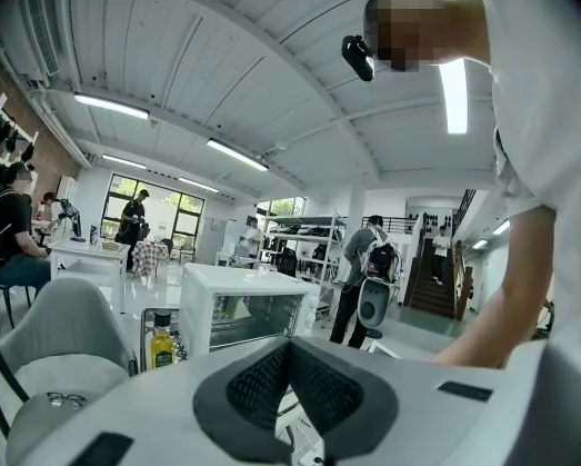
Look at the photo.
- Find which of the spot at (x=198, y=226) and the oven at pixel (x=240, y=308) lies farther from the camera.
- The spot at (x=198, y=226).
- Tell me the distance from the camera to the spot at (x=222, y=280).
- ~0.39 metres.
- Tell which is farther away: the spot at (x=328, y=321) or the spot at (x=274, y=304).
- The spot at (x=328, y=321).
